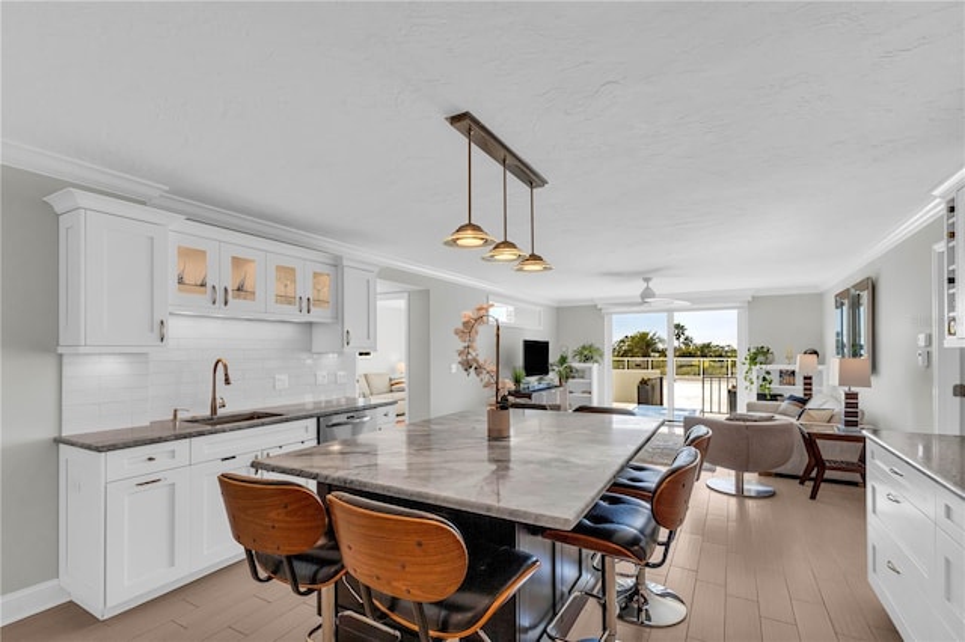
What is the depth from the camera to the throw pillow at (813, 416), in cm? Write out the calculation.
Edge pixels: (799, 415), (833, 416)
True size across the line of sight ≈ 37.0 cm
Apparent size = √((833 - 799)² + (416 - 415)²) = 34 px
Focal length ≈ 480 px
Depth = focal length × true size / apparent size = 480 × 37.0 / 34 = 522.4 cm
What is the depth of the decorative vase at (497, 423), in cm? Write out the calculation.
Edge pixels: (495, 407), (495, 440)
True size across the line of sight ≈ 16.8 cm
Apparent size = 440 - 407 = 33 px
Depth = focal length × true size / apparent size = 480 × 16.8 / 33 = 244.4 cm
